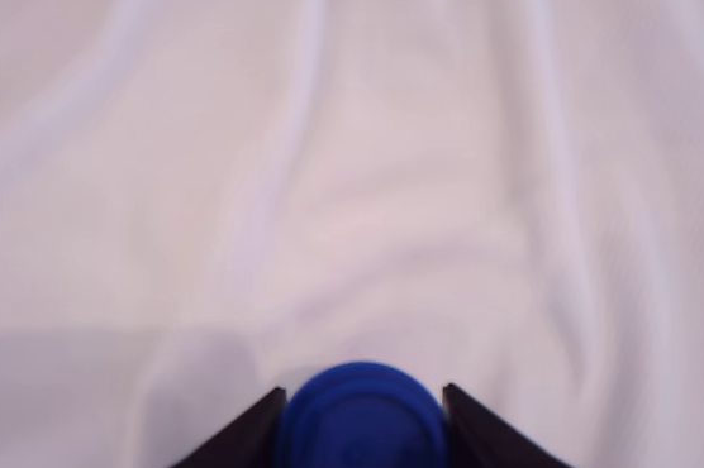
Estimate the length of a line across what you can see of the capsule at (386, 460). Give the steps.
Real size ≈ 3.2 cm
Opposite edges: (275, 460), (450, 460)
Apparent size = 450 - 275 = 175 px
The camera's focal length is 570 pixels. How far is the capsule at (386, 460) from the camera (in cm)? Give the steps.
Distance from the camera = focal length * real size / apparent size = 570 * 3.2 / 175 = 10.4 cm
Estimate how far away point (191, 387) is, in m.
0.18
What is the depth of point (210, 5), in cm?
19.3
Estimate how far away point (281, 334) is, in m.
0.18
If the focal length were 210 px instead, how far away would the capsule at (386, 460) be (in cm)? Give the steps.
Distance from the camera = focal length * real size / apparent size = 210 * 3.2 / 175 = 3.8 cm
